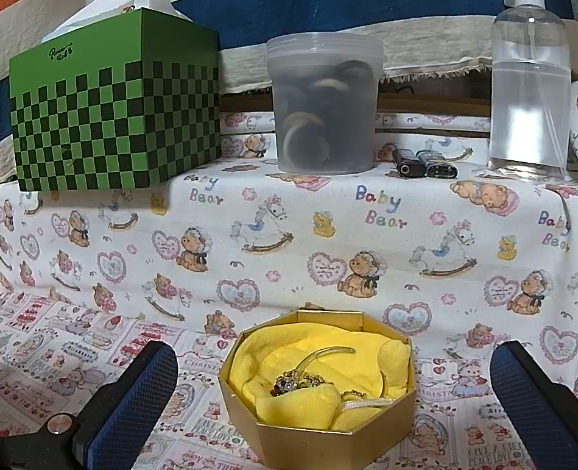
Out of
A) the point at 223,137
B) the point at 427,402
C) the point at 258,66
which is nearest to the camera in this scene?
the point at 427,402

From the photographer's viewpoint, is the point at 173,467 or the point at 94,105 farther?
the point at 94,105

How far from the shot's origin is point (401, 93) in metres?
0.401

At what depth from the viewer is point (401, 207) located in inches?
9.50

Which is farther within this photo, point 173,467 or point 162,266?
point 162,266

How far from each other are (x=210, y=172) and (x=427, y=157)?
0.585ft

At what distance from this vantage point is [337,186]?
0.250m

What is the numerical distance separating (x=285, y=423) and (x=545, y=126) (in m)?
0.286

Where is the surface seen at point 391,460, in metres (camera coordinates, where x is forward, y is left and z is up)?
(0.183, -0.056, -0.132)

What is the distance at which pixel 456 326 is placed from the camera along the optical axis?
25.8 centimetres

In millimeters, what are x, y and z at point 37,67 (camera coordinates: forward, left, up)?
(248, 225, 142)

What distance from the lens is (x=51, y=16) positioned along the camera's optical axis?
303mm

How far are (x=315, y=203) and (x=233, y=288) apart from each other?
0.317 feet

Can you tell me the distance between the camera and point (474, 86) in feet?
1.152

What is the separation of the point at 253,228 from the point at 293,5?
0.711 ft

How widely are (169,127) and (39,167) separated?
136mm

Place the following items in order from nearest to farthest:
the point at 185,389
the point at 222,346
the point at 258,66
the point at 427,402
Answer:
the point at 427,402
the point at 185,389
the point at 222,346
the point at 258,66

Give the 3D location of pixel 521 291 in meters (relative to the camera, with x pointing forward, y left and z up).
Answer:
(0.238, -0.172, -0.043)

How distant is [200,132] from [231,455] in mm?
264

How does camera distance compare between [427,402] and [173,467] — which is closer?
[173,467]

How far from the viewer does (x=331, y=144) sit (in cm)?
26.5

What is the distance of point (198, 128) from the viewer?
0.325 meters

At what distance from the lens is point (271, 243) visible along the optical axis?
0.903 feet
